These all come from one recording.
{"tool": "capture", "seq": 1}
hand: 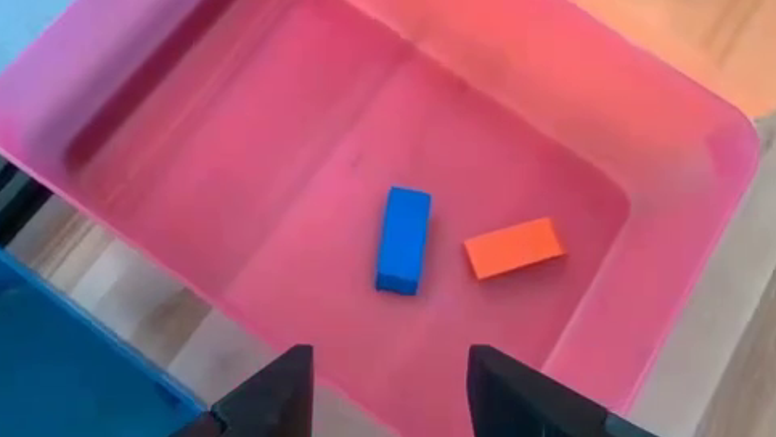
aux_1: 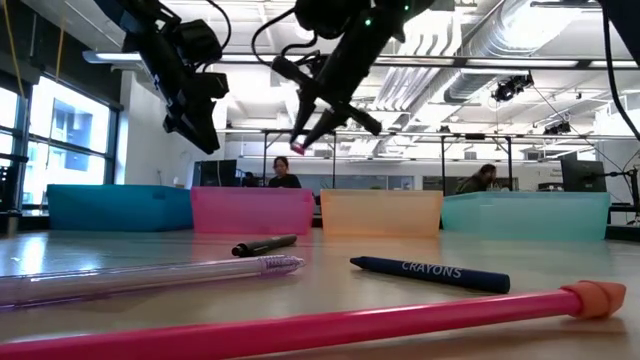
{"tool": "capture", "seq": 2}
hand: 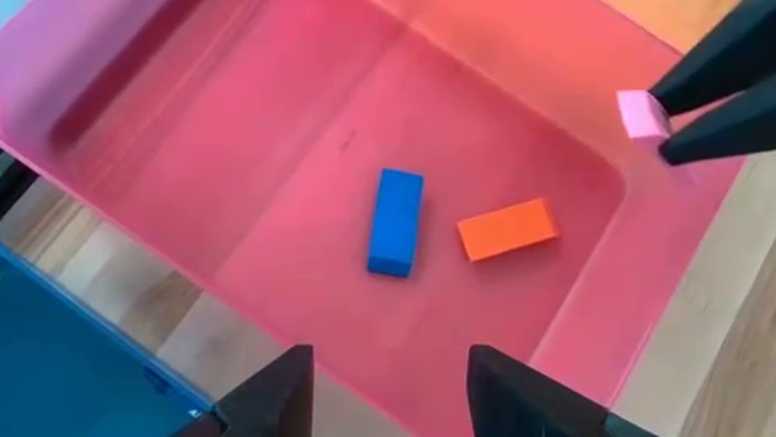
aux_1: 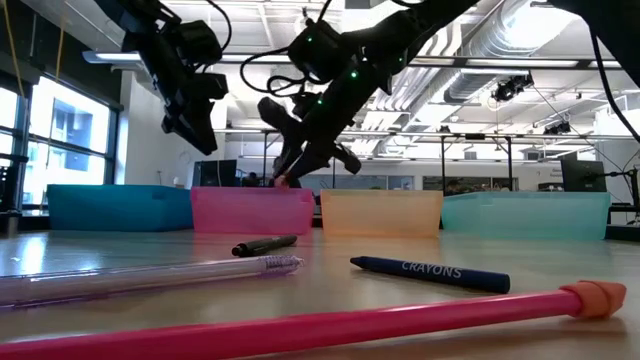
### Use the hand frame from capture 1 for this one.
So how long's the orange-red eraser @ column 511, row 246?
1.8 inches

